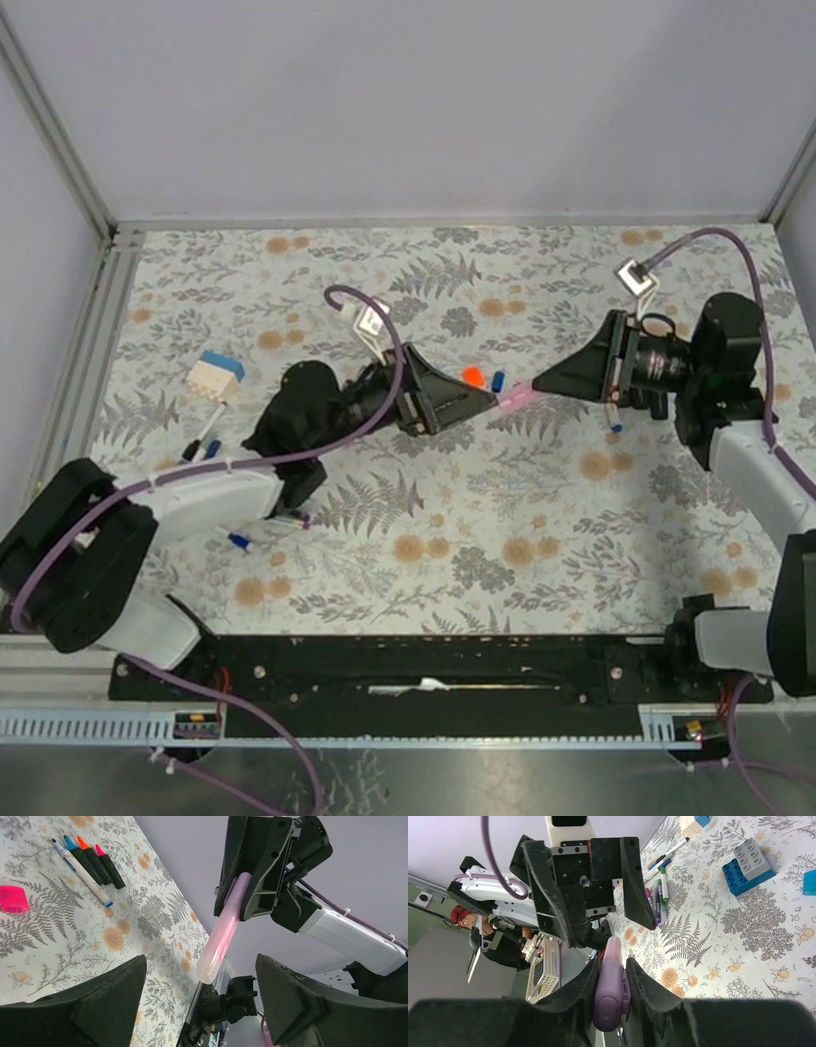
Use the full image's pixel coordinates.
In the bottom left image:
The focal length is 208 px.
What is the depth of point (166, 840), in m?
0.662
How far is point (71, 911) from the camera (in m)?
0.328
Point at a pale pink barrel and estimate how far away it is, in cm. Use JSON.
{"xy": [224, 927], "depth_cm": 16.8}
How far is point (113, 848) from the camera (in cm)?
48.4
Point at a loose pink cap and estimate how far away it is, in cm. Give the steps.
Location: (13, 899)
Edge pixels: (14, 886), (14, 913)
Size in the image = 913 − 886 = 27 px
Physical size ≈ 3.4 cm
Distance = focal length × physical size / size in the image = 208 × 3.4 / 27 = 26.2 cm
